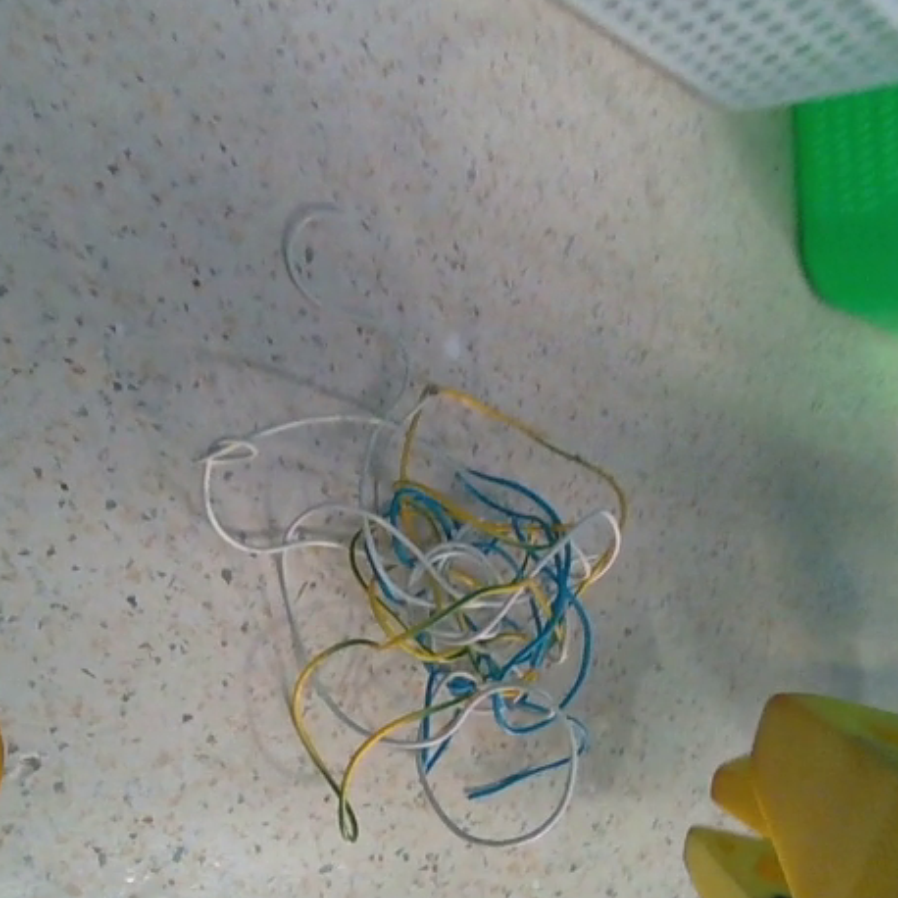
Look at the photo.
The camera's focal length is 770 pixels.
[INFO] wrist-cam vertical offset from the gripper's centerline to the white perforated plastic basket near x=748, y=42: Up by 8.2cm.
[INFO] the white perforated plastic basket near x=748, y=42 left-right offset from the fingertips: Right by 15.7cm.
